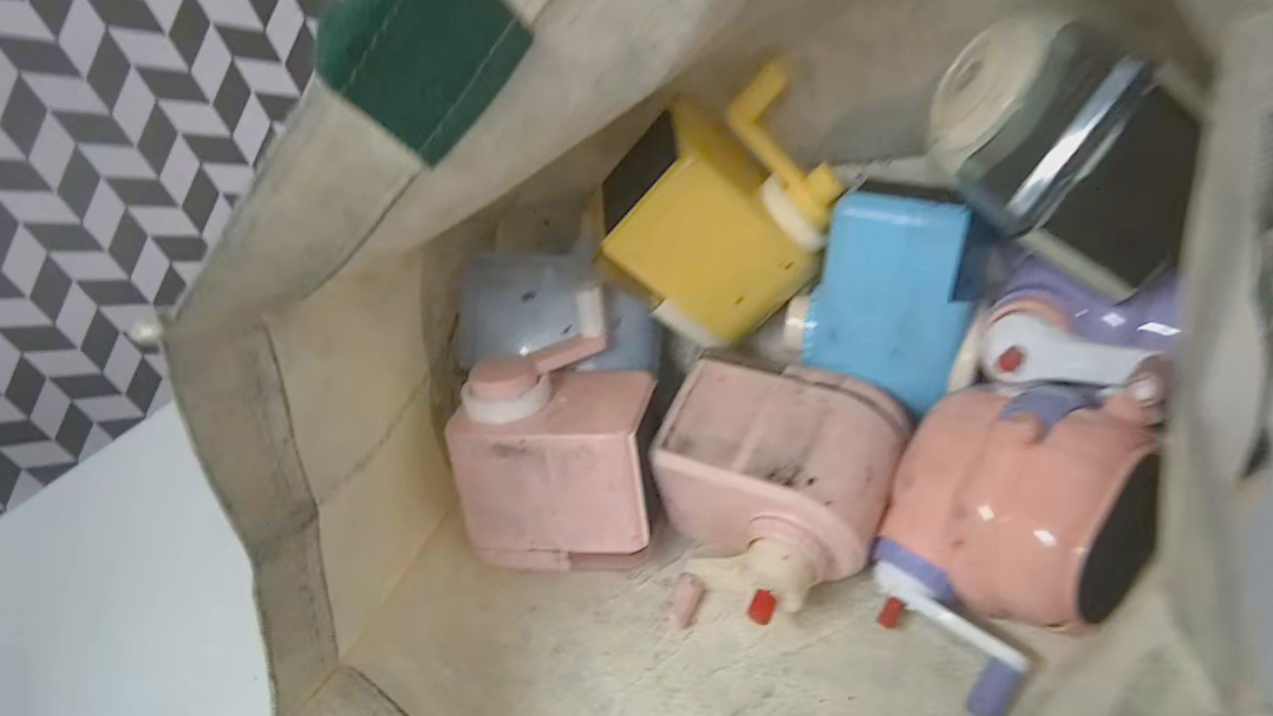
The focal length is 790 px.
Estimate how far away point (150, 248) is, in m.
0.52
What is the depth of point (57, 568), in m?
0.44
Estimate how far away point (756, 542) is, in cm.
28.0
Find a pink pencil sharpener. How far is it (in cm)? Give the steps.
Position in the image: (777, 449)
Endpoints: (653, 448), (877, 522)
Size in pixels = sqrt((877 - 653)^2 + (522 - 448)^2) = 236 px
Actual size: about 8.0 cm
Depth = focal length * actual size / size in pixels = 790 * 8.0 / 236 = 26.8 cm
